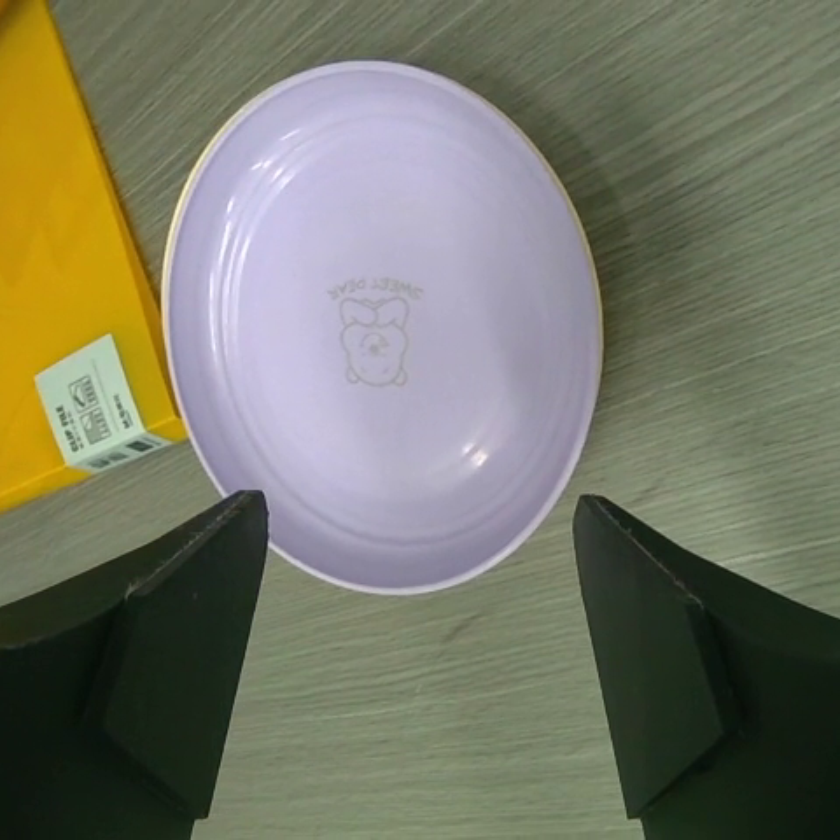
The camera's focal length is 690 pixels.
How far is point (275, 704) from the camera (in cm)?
37.5
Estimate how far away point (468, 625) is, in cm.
30.7
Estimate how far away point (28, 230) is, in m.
0.363
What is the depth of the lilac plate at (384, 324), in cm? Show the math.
Real size ≈ 19.2 cm
Edge pixels: (355, 63), (411, 591)
Size in pixels = √((411 − 355)² + (591 − 63)²) = 531 px
Depth = focal length × real size / size in pixels = 690 × 19.2 / 531 = 24.9 cm
